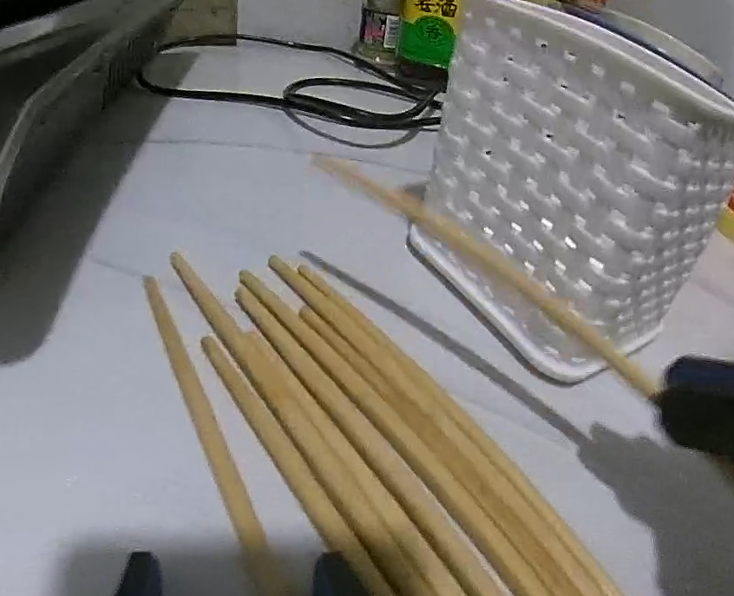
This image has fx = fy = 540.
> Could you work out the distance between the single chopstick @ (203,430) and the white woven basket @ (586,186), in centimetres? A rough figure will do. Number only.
14
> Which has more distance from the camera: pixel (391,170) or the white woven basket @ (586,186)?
pixel (391,170)
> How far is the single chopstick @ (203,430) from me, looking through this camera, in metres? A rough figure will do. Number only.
0.14
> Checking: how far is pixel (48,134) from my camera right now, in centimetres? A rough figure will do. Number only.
18
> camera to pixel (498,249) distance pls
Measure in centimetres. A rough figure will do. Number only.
19
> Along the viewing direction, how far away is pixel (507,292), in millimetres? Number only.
196
